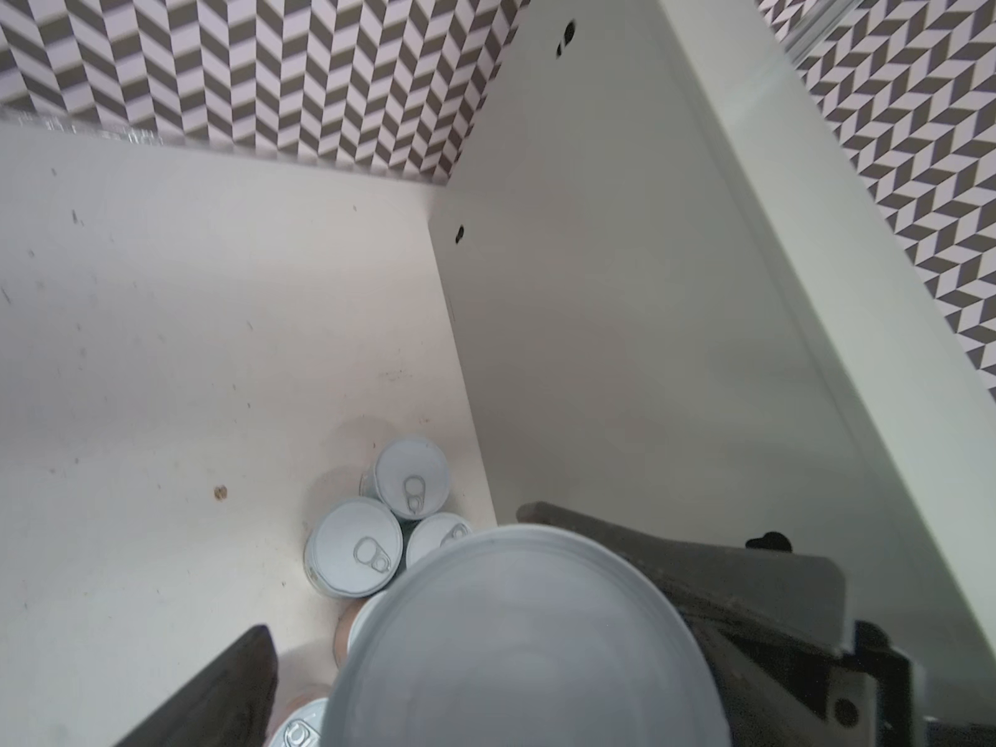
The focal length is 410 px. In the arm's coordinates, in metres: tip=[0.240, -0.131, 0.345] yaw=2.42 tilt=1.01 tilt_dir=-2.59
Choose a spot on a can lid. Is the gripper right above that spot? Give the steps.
Can lid: at (411, 462)
Going straight down, the gripper lands at: (305, 644)
Error right in the image ≈ 0.066 m
Error up in the image ≈ 0.140 m
Image right, in the arm's axes = (cos(yaw), sin(yaw)) = (cos(2.42), sin(2.42)) = (-0.751, 0.661)
Image up, in the arm's axes = (-sin(yaw), cos(yaw)) = (-0.661, -0.751)
Move = error right × image right + error up × image up = 0.066 × (-0.751, 0.661) + 0.140 × (-0.661, -0.751) = (-0.142, -0.062) m
Goal = tip + move = (0.240, -0.131) + (-0.142, -0.062) = (0.098, -0.193) m
Distance to move = √((-0.142)² + (-0.062)²) = 0.155 m
Lined up (within 0.02 m)? 0.155 ≥ 0.02, so no
